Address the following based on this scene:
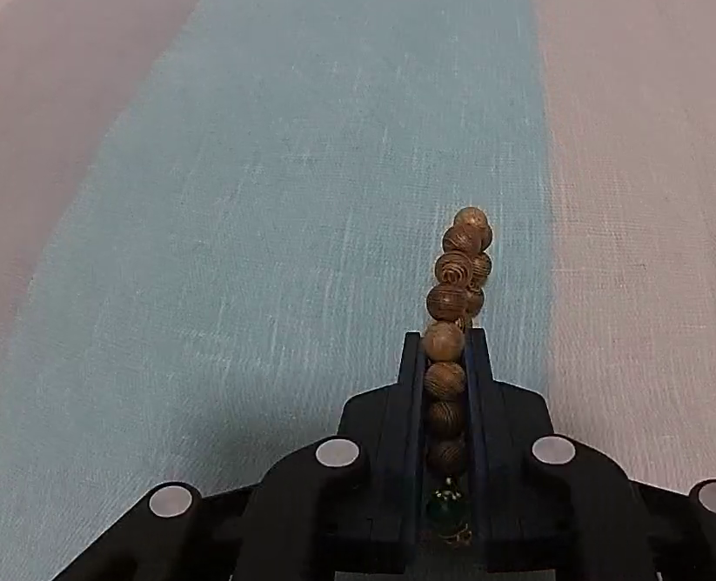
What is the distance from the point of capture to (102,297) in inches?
5.36

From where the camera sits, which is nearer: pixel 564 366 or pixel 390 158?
pixel 564 366

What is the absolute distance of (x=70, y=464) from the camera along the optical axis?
115mm

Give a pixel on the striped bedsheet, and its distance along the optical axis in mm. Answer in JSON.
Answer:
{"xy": [359, 18], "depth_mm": 186}

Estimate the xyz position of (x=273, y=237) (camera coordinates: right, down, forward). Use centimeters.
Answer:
(-2.3, -1.4, 14.1)

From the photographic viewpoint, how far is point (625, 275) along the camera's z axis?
12.5cm

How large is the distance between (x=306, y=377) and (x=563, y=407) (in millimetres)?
58

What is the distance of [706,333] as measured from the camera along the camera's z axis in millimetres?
114

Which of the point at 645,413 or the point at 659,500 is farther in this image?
the point at 645,413

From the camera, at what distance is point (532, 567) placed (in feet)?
0.21

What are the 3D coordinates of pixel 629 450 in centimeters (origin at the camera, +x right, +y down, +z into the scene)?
(5.9, 3.8, 10.5)

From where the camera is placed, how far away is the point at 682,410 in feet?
0.35

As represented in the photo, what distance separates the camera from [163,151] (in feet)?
0.52

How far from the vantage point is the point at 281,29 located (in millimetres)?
186

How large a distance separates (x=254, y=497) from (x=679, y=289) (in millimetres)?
114

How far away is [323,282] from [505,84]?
0.09 meters

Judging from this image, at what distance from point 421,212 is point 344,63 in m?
0.07

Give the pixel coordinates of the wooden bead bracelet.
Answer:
(459,279)
